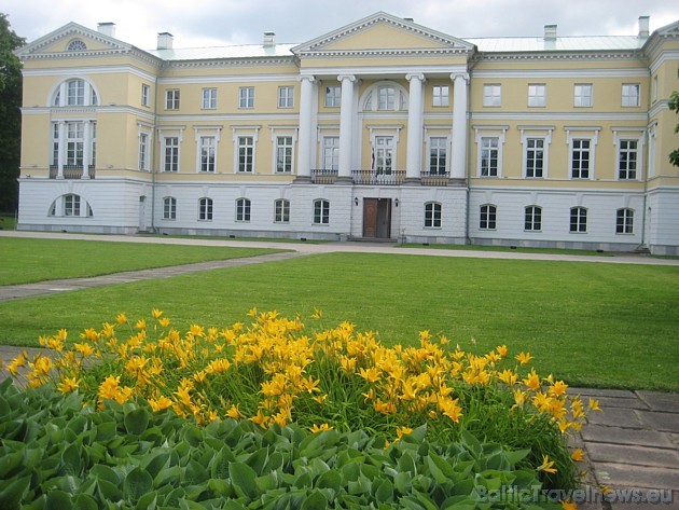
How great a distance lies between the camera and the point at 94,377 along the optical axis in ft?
16.7

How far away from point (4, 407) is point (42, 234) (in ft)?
143

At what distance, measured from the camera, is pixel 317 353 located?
208 inches

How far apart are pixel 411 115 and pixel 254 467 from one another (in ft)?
149

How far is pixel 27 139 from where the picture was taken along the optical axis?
2052 inches

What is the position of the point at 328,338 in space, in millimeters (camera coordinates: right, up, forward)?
(-85, -620, 5398)

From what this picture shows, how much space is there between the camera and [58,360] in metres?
5.11

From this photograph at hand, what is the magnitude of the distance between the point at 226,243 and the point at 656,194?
82.7 feet

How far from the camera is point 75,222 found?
51.4m

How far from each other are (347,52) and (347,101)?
3209 millimetres

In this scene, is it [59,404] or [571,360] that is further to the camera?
[571,360]

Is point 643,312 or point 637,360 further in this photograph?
point 643,312

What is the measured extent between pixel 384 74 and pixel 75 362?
44.7 metres

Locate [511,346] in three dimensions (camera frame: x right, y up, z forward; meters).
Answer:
(2.21, -1.18, 9.31)

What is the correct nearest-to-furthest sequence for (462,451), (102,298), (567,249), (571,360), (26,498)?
(26,498) → (462,451) → (571,360) → (102,298) → (567,249)

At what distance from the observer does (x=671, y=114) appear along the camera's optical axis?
41.4 m

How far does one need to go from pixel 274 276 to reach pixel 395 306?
255 inches

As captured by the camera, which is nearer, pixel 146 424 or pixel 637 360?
pixel 146 424

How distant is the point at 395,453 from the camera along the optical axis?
3.68 meters

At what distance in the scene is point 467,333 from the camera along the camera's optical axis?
33.7 feet

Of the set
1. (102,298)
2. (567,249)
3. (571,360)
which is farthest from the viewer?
(567,249)

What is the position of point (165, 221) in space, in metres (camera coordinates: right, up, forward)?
(-12.92, 2.48, 53.66)

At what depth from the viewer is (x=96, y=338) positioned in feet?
16.7
